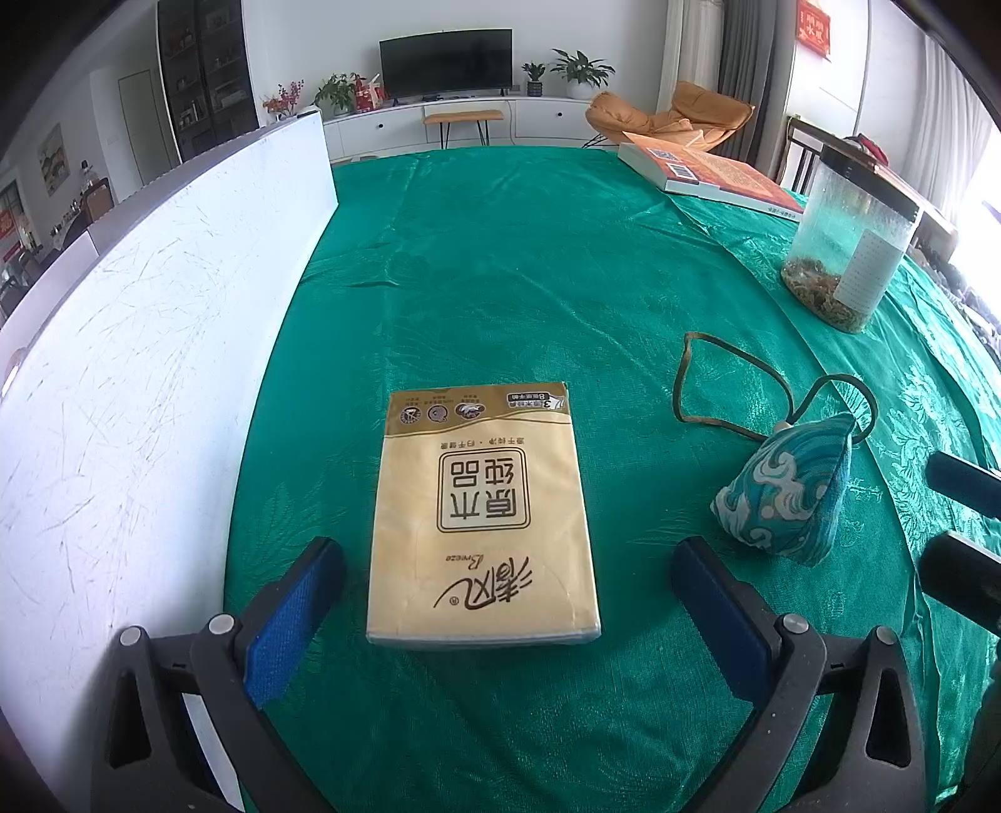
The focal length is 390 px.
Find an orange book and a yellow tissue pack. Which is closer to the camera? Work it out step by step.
Orange book: pixel (707, 172), depth ≈ 31.2 cm
Yellow tissue pack: pixel (482, 520), depth ≈ 9.1 cm
Comparison: 9.1 < 31.2
Closer to the camera: yellow tissue pack
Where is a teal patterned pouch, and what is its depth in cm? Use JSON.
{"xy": [789, 494], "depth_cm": 8.6}
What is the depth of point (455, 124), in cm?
195.1
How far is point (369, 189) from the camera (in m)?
0.310
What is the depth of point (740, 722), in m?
0.075
